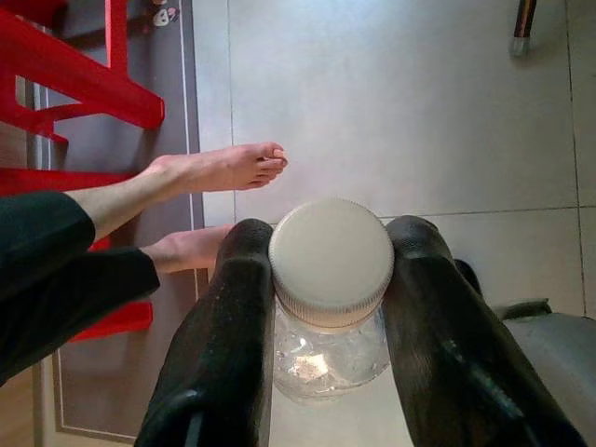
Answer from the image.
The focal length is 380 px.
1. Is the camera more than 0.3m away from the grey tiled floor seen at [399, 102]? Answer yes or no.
yes
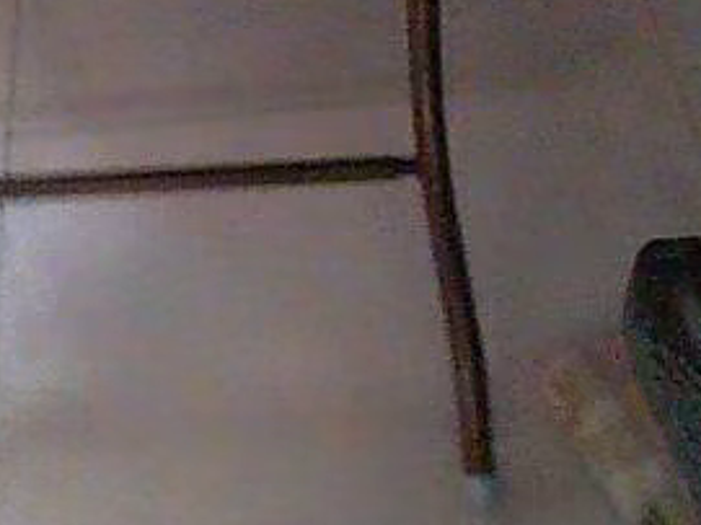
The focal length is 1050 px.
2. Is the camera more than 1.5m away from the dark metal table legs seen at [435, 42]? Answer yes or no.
no
